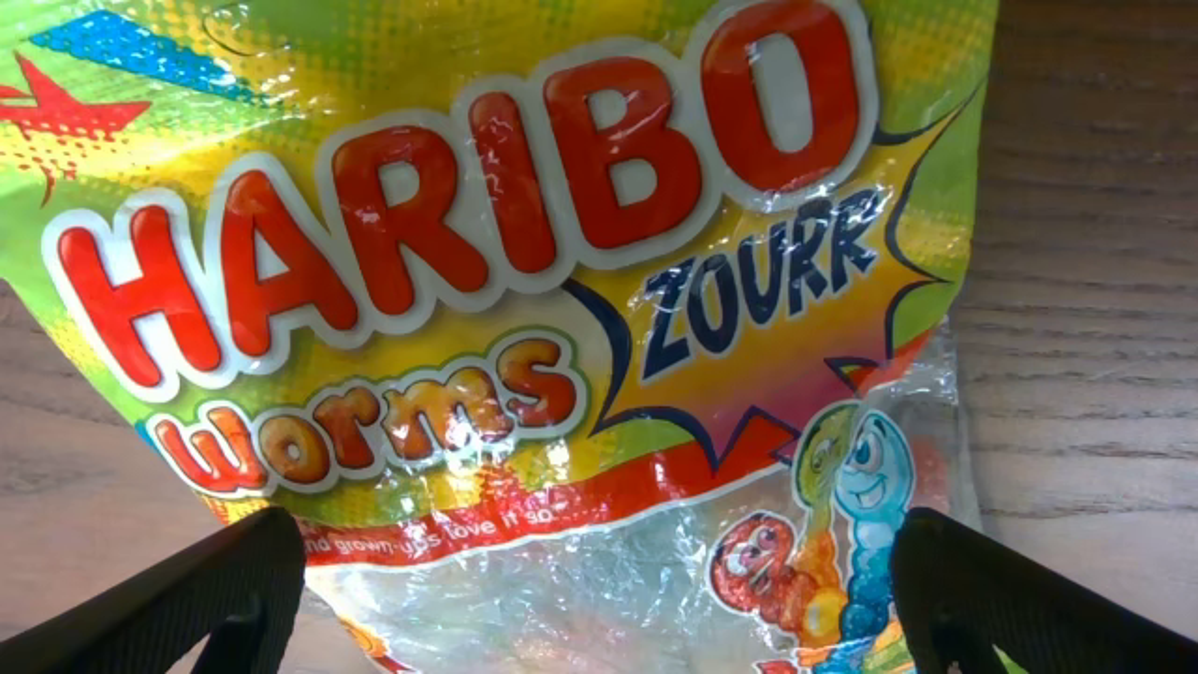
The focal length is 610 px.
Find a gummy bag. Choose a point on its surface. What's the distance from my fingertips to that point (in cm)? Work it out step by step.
Where the fingertips would meet: at (592, 557), depth ~ 9.5 cm
Gummy bag: at (489, 268), depth ~ 7.6 cm
Forward = object depth - fingertip depth = 7.6 - 9.5 = -1.9 cm
Right of the fingertips ~ -1.3 cm
Down from the fingertips ~ -4.3 cm
Total distance = sqrt(forward**2 + right**2 + down**2) = sqrt((-1.9)**2 + (-1.3)**2 + (-4.3)**2) = 4.9 cm
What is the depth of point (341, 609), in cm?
10.0
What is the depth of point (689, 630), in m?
0.102
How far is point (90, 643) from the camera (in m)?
0.056
